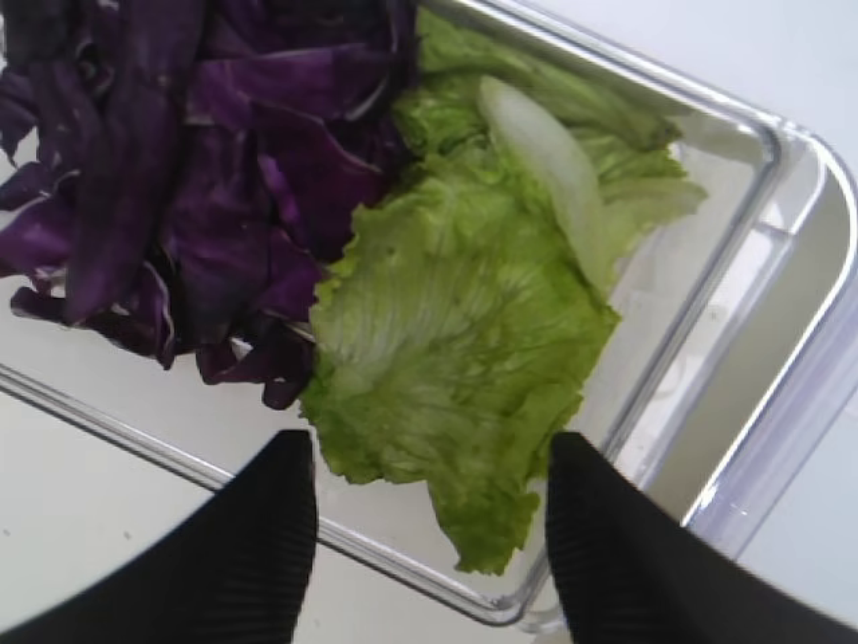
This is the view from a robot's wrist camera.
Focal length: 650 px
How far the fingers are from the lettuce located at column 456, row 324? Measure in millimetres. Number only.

65

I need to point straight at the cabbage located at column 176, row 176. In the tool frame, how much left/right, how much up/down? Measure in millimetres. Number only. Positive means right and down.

[-68, -41]

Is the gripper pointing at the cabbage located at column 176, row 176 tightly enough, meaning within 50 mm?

no

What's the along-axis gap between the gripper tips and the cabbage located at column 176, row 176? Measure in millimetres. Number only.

79

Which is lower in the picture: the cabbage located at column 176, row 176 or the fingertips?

the fingertips

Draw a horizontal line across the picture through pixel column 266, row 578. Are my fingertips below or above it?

above

